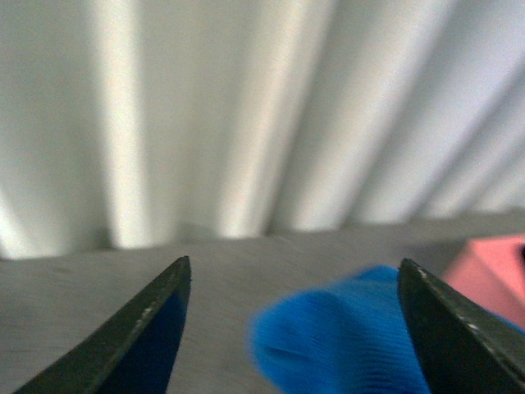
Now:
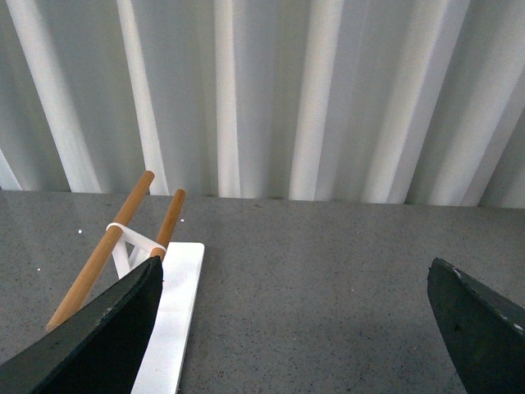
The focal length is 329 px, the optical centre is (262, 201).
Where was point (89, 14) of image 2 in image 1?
out of view
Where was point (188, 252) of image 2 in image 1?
out of view
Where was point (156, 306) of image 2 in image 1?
on the gripper
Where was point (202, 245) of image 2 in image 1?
out of view
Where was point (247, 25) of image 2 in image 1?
out of view
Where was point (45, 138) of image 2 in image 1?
out of view
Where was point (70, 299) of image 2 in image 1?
out of view
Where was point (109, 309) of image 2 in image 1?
on the gripper
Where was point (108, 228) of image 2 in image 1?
out of view
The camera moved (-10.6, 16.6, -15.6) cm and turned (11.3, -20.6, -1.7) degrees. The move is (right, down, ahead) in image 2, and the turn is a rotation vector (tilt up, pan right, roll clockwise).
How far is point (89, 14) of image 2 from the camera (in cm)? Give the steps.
Same point in image 1: out of view, so can't triangulate
Depth ≈ 50.8 cm
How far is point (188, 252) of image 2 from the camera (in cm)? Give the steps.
Same point in image 1: out of view, so can't triangulate
Depth ≈ 50.5 cm
